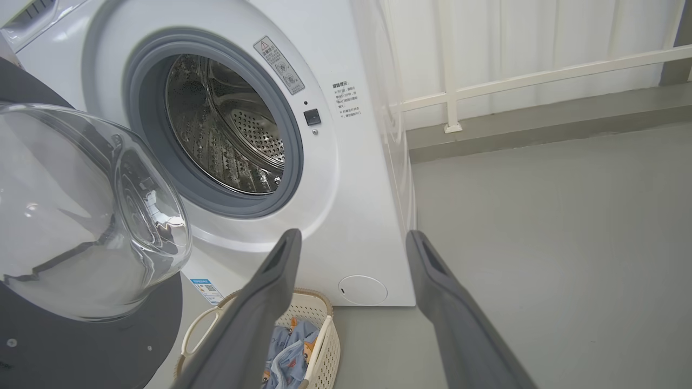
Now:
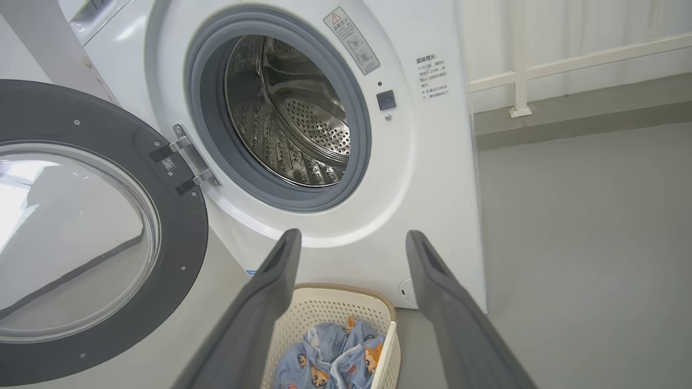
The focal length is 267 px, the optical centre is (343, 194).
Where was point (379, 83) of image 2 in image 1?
[305, 102]
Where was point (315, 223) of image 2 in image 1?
[258, 228]
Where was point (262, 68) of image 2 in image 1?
[207, 79]
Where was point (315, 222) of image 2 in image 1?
[257, 227]
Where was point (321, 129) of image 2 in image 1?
[268, 140]
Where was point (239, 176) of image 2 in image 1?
[180, 184]
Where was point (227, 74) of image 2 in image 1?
[168, 86]
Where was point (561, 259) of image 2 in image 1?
[479, 255]
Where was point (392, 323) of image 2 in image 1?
[328, 317]
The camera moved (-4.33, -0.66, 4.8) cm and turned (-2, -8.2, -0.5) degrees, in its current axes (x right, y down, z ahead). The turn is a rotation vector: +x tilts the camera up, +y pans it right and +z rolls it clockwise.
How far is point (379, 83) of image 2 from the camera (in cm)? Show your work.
Match in image 1: (305, 102)
Lens distortion: small
With the camera's turn undone = (305, 102) rotated by (2, 8.2, 0.5) degrees = (344, 92)
Disparity in x = 344 - 379 = -35 px
Pixels from centre = 344 - 343 = 1 px
Depth = (focal length * move right - pixels from centre * move ahead) / disparity = (267 * (-4.33) - 1 * 4.8) / (-35) = (-1156.11 - 4.8) / (-35) = -1160.91 / (-35) = 33.2 cm
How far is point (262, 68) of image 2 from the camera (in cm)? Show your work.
Match in image 1: (207, 79)
Lens distortion: small
With the camera's turn undone = (207, 79) rotated by (2, 8.2, 0.5) degrees = (251, 74)
Disparity in x = 251 - 262 = -11 px
Pixels from centre = 251 - 343 = -92 px
Depth = (focal length * move right - pixels from centre * move ahead) / disparity = (267 * (-4.33) - (-92) * 4.8) / (-11) = (-1156.11 - (-441.6)) / (-11) = -714.51 / (-11) = 65.0 cm
